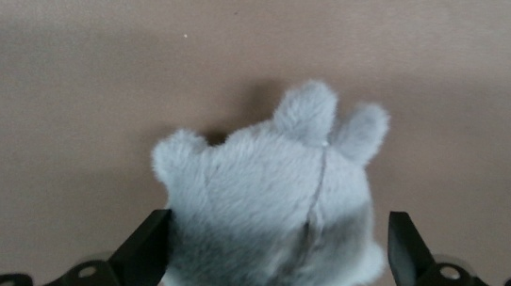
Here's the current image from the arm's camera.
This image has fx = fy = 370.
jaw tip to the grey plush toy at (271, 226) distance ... 3.7 cm
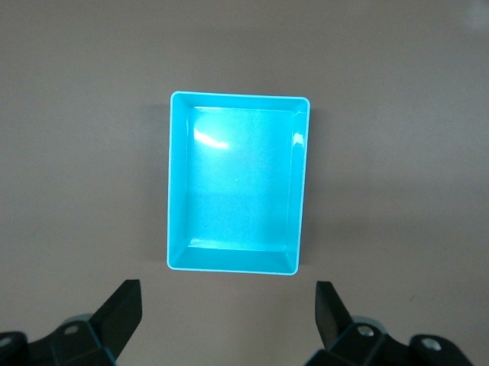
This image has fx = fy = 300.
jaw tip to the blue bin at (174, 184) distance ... 41.1 cm
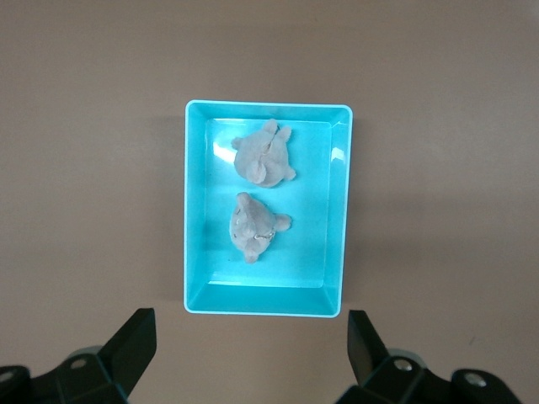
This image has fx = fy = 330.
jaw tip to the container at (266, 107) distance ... 37.6 cm
